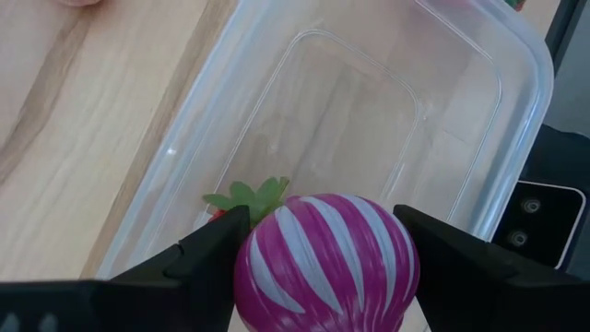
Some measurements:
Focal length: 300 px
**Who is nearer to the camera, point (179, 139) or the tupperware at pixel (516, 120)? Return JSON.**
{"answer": "point (179, 139)"}

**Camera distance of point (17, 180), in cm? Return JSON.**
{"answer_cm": 12.4}

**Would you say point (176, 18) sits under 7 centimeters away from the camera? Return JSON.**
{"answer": false}

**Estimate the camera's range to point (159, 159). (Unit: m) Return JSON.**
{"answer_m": 0.136}

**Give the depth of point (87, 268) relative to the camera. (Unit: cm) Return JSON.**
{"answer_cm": 13.1}

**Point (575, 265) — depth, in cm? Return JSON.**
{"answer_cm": 12.9}

